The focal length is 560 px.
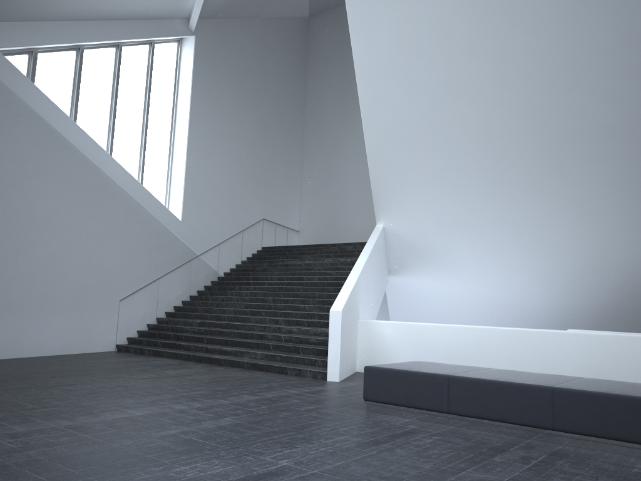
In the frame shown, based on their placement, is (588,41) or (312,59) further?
(312,59)

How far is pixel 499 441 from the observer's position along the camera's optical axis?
5652 millimetres

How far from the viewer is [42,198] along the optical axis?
1200cm

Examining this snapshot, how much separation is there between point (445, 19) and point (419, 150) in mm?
3357

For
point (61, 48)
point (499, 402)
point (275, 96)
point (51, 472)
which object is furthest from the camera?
point (275, 96)

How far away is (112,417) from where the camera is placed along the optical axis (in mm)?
6003

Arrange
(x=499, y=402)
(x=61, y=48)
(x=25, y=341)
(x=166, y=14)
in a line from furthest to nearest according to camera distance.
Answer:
(x=166, y=14)
(x=61, y=48)
(x=25, y=341)
(x=499, y=402)

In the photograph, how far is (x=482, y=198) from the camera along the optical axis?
12.7m

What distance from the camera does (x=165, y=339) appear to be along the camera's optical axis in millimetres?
14075

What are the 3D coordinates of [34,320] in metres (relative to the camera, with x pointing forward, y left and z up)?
(11.77, 6.07, -1.71)

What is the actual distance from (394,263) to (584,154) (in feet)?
24.3

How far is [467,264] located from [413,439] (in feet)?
32.0

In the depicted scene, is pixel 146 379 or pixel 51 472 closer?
pixel 51 472

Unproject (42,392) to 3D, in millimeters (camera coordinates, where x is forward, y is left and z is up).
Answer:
(7399, 3700, -2023)

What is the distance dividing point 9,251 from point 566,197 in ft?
37.2

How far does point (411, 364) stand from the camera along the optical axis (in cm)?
761

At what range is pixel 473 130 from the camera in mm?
11482

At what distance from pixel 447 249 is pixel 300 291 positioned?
13.6 feet

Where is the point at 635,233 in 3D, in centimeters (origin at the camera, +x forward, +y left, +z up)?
(1093, -619, 13)

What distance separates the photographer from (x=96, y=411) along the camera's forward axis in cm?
630

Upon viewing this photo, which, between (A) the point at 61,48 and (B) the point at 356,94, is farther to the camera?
(B) the point at 356,94

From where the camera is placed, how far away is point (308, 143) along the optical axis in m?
24.9

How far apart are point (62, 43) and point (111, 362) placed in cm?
721
